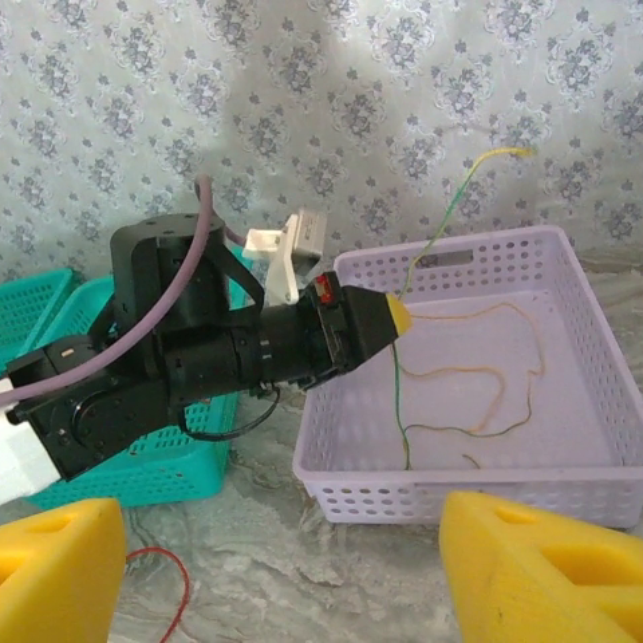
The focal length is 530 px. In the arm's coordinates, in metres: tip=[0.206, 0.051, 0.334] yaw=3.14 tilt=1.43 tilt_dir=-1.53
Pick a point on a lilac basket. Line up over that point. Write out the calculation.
Lilac basket: at (588, 456)
Spot straight below the gripper: below the picture
Offset right in the picture ≈ 0.181 m
Offset up in the picture ≈ 0.239 m
Picture right, in the arm's axes = (cos(yaw), sin(yaw)) = (cos(3.14), sin(3.14)) = (-1.000, 0.002)
Picture up, in the arm's axes = (-sin(yaw), cos(yaw)) = (-0.002, -1.000)
Move = offset right · picture right + offset up · picture up = 0.181 · (-1.000, 0.002) + 0.239 · (-0.002, -1.000) = (-0.181, -0.239) m
New position = tip + move = (0.206, 0.051) + (-0.181, -0.239) = (0.025, -0.188) m
Length of the move = √((-0.181)² + (-0.239)²) = 0.300 m
Lined up to begin with (within 0.02 m)? 0.300 ≥ 0.02, so no
